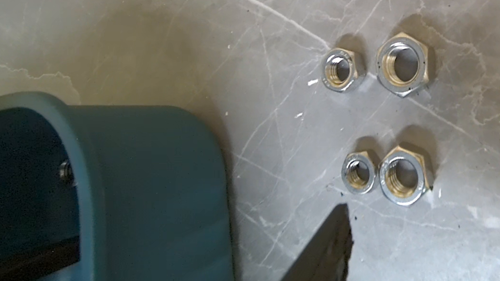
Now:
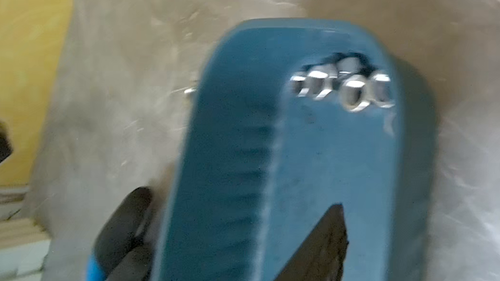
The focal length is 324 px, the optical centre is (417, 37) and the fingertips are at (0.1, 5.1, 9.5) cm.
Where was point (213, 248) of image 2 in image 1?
out of view
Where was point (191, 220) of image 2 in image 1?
out of view
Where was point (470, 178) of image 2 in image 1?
[272, 215]
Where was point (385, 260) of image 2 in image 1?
out of view
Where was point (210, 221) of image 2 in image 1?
out of view
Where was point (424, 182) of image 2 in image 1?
[209, 243]
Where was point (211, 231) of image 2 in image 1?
out of view
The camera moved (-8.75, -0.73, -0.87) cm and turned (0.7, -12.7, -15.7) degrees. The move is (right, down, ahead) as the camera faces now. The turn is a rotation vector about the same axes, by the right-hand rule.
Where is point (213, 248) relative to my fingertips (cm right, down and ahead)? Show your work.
Same point in image 1: out of view, so can't triangulate
Estimated depth ~ 22.8 cm
Right of the camera ~ -14.5 cm
Down from the camera ~ 13.9 cm
Offset = (right, down, depth) - fingertips = (-14.5, 13.9, 22.8) - (0.1, 5.1, 9.5) = (-14.6, 8.8, 13.3) cm
Between the fingers? no
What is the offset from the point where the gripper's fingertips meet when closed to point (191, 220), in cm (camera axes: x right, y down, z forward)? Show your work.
Same point in image 1: out of view, so can't triangulate
Estimated depth ~ 21.9 cm
Right of the camera ~ -15.4 cm
Down from the camera ~ 11.6 cm
Offset = (right, down, depth) - fingertips = (-15.4, 11.6, 21.9) - (0.1, 5.1, 9.5) = (-15.5, 6.5, 12.4) cm
Between the fingers? no
